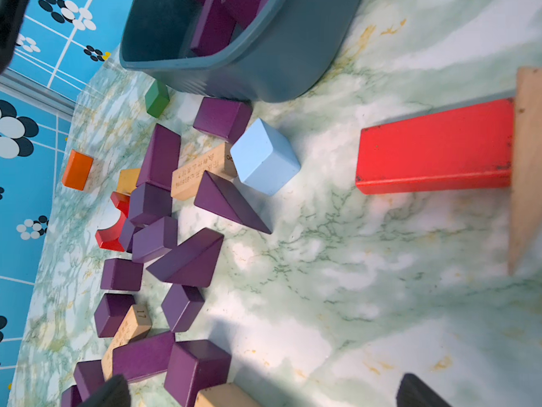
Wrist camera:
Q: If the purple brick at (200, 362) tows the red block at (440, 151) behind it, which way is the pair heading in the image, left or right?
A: left
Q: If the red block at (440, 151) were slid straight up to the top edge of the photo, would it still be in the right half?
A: yes
